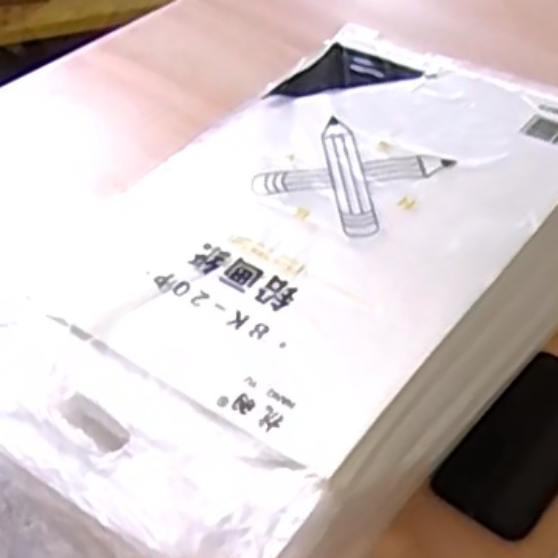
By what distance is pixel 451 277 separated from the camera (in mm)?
585

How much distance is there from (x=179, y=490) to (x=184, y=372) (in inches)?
2.97

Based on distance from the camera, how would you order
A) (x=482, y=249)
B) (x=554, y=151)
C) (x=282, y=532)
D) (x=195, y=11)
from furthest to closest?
(x=195, y=11) > (x=554, y=151) > (x=482, y=249) > (x=282, y=532)

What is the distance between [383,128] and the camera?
70.7 centimetres

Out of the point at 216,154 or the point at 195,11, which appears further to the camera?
the point at 195,11

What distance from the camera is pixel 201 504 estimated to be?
51.2 centimetres

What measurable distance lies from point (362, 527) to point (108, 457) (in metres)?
0.162

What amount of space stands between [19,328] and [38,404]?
6.2cm

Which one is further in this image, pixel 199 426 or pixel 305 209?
pixel 305 209

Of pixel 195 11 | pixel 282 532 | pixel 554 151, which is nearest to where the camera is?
pixel 282 532

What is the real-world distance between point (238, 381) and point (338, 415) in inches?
2.66

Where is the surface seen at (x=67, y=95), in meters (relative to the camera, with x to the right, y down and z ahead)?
(-0.258, -0.225, 1.127)

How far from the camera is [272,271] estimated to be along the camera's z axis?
613mm

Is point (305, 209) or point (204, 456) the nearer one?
point (204, 456)

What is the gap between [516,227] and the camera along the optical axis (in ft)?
2.020

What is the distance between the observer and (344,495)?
50.4 centimetres

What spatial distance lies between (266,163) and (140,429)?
235 millimetres

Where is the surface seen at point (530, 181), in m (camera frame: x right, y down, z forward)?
(0.181, -0.070, 0.649)

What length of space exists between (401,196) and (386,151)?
51mm

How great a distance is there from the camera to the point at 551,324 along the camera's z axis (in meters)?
0.718

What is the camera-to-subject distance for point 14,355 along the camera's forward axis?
0.600 meters

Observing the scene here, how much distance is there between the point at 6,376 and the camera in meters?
0.590

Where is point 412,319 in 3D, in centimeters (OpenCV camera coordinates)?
(8.3, 2.5, 56.5)
